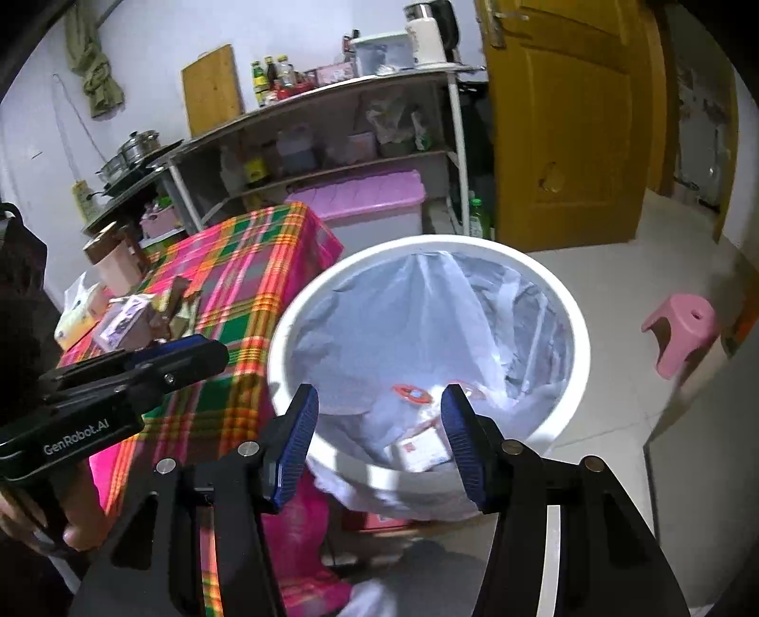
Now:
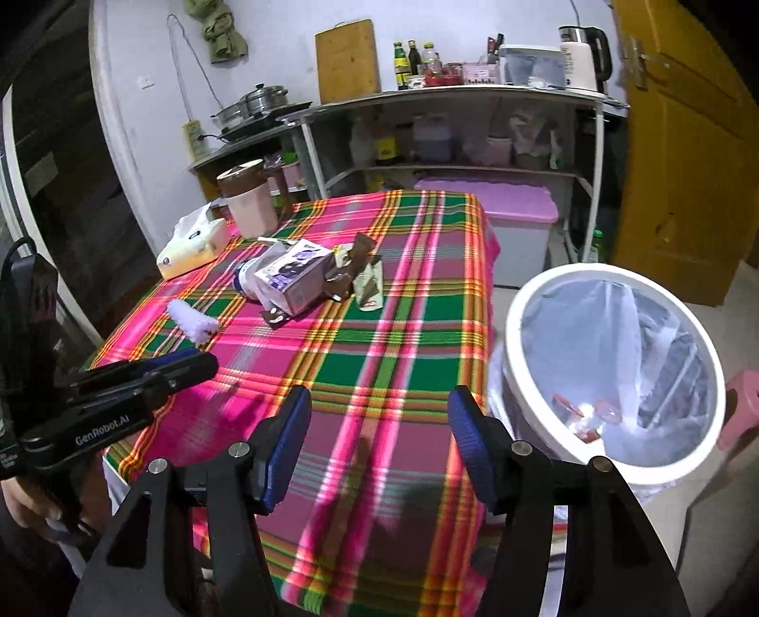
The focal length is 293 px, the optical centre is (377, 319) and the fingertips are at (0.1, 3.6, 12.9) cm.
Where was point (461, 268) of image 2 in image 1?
[258, 285]
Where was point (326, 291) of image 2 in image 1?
[153, 337]
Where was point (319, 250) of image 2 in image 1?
[140, 303]
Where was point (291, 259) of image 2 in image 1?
[123, 316]
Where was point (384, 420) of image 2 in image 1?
[179, 441]
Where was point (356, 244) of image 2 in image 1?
[173, 287]
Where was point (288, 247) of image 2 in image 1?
[123, 305]
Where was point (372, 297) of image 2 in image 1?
[185, 333]
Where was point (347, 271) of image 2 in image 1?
[165, 315]
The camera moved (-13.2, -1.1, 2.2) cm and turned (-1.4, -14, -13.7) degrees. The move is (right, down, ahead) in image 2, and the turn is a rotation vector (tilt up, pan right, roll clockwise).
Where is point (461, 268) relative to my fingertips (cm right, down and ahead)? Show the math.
In image 1: (258, 285)
Lens distortion: too large to triangulate
Estimated depth ≈ 30.3 cm
Right of the camera ≈ 9.1 cm
Down from the camera ≈ -5.5 cm
Offset = (right, down, depth) - fingertips = (9.1, -5.5, 30.3) - (0.1, 3.6, 12.9) = (9.0, -9.1, 17.4) cm
Between the fingers? no
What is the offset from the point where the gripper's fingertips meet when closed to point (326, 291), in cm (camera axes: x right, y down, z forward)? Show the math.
In image 1: (153, 337)
Lens distortion: too large to triangulate
Estimated depth ≈ 29.7 cm
Right of the camera = (x - centre x) * depth / focal length = (326 - 377) * 29.7 / 293 = -5.2 cm
Down from the camera = (y - centre y) * depth / focal length = (291 - 319) * 29.7 / 293 = -2.8 cm
Offset = (right, down, depth) - fingertips = (-5.2, -2.8, 29.7) - (0.1, 3.6, 12.9) = (-5.3, -6.4, 16.8) cm
Between the fingers? no
